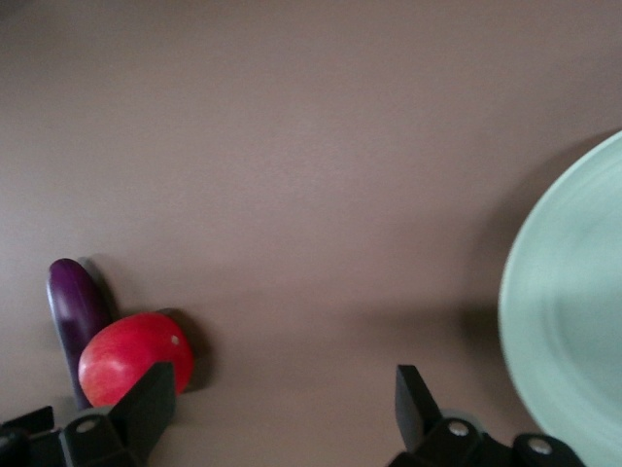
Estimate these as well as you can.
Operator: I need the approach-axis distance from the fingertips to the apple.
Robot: Roughly 10.8 centimetres ahead of the tips.
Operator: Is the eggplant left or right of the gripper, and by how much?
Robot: Estimate: 18.7 centimetres left.
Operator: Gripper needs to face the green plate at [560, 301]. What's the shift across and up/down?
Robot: You'd go 16.1 centimetres right and 1.2 centimetres up.
